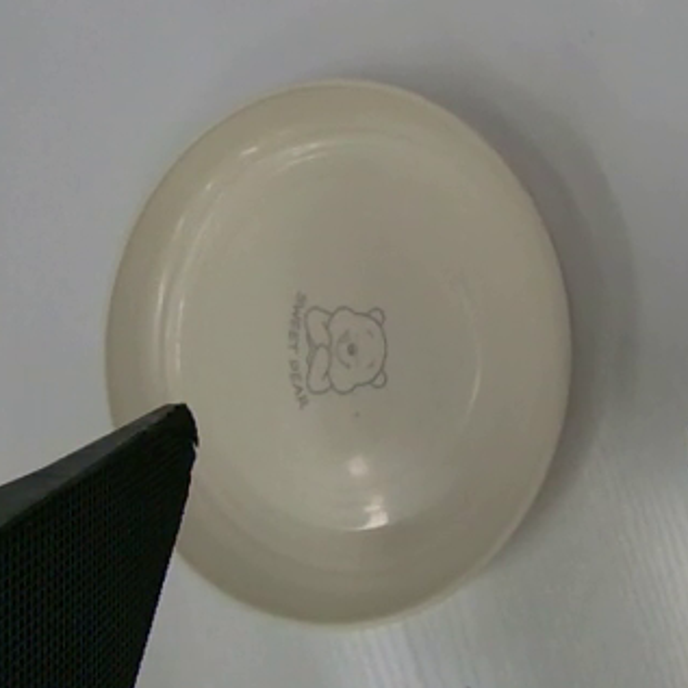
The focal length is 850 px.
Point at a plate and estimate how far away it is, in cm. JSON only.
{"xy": [480, 209], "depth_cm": 29.8}
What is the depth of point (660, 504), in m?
0.277
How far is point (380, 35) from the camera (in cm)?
33.0
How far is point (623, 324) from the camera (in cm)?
28.6
